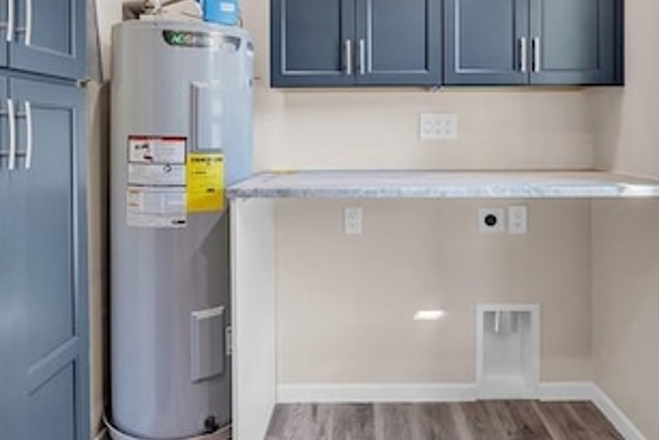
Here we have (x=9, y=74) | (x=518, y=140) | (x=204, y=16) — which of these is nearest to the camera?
(x=9, y=74)

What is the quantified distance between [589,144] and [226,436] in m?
1.96

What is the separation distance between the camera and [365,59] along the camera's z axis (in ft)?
7.29

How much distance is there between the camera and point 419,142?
2.56 m

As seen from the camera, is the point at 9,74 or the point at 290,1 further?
the point at 290,1

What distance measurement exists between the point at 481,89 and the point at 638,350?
1.19 m

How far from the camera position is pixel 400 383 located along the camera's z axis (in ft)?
8.84

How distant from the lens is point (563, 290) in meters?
2.61

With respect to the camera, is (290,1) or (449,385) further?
(449,385)

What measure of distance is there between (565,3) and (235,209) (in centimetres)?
154

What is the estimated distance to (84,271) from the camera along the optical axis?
4.62 ft

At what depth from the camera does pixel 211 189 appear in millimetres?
2068

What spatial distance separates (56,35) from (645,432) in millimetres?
2342

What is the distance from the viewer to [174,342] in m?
2.13

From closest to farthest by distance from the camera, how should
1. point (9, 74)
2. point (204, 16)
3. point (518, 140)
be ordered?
point (9, 74)
point (204, 16)
point (518, 140)

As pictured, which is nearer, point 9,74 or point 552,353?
point 9,74

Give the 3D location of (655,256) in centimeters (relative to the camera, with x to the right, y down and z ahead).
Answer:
(118, 12, 200)

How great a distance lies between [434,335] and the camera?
8.74 ft

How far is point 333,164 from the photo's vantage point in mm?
2591

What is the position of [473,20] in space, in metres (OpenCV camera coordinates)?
(0.59, -0.82, 2.17)

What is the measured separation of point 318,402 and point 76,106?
71.9 inches

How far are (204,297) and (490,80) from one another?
139 centimetres

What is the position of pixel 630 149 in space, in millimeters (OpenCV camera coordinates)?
(1215, -293, 2185)
